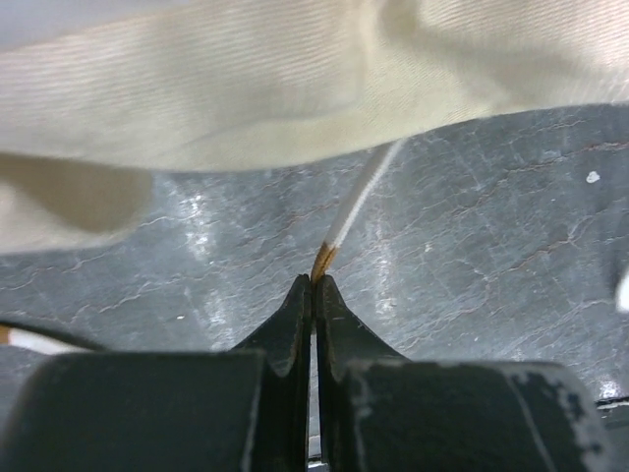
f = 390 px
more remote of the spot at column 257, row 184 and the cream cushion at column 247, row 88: spot at column 257, row 184
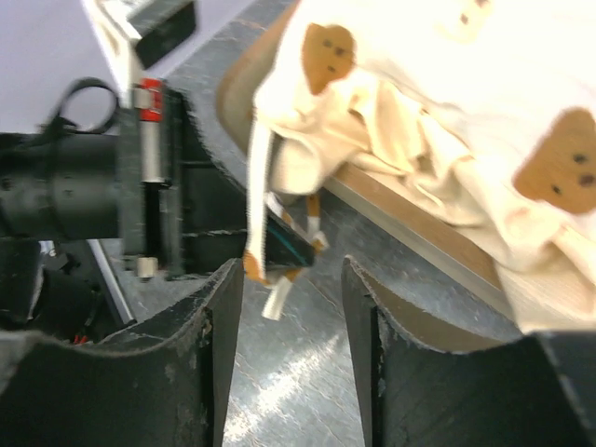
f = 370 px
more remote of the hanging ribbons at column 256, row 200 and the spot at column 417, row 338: hanging ribbons at column 256, row 200
